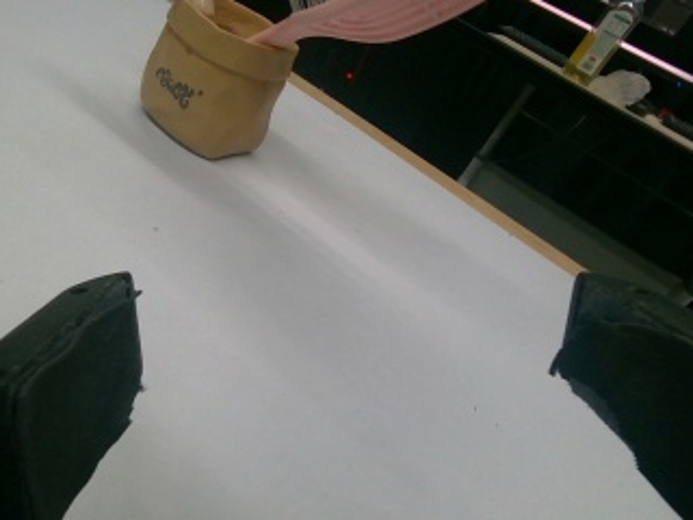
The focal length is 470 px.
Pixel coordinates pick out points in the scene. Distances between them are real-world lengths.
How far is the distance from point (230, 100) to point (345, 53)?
181.2cm

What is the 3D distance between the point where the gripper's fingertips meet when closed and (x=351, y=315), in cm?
12.9

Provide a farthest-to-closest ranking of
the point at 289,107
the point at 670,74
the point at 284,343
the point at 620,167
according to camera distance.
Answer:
1. the point at 620,167
2. the point at 670,74
3. the point at 289,107
4. the point at 284,343

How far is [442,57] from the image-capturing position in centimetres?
165.6

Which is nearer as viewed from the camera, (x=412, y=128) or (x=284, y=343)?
(x=284, y=343)

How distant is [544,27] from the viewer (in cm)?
144.4

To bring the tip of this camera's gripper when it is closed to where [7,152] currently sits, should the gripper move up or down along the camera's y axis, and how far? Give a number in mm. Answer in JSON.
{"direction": "up", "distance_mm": 58}

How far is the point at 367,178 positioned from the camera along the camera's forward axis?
0.380 m

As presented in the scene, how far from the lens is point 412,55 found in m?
1.725

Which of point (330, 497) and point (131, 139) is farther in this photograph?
point (131, 139)

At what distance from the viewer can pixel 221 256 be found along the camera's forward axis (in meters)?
0.228

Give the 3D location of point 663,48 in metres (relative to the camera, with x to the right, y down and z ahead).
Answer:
(0.865, -0.579, 1.349)

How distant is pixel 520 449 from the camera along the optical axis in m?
0.223

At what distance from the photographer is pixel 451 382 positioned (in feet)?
0.775

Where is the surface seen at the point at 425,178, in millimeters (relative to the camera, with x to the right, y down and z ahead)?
(72, -75, 439)

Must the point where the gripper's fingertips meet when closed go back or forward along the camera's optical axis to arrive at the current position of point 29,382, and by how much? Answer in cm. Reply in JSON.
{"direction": "back", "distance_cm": 5.8}

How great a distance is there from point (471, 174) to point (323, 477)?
163.2 cm

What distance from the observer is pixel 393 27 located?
0.231 metres

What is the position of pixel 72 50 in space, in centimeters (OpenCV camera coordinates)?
(-19.7, -15.1, 32.3)

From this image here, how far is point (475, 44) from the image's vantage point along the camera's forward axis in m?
1.046

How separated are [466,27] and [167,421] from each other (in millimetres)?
1098

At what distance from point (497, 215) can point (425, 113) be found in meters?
1.321

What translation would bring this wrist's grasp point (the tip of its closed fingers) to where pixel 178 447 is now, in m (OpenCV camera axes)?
(-0.055, 0.054, 0.036)

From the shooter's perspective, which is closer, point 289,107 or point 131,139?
point 131,139

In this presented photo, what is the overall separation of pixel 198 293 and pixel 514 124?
1.616m

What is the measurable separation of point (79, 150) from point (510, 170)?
5.374 feet

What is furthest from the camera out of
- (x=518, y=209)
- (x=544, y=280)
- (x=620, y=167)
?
(x=518, y=209)
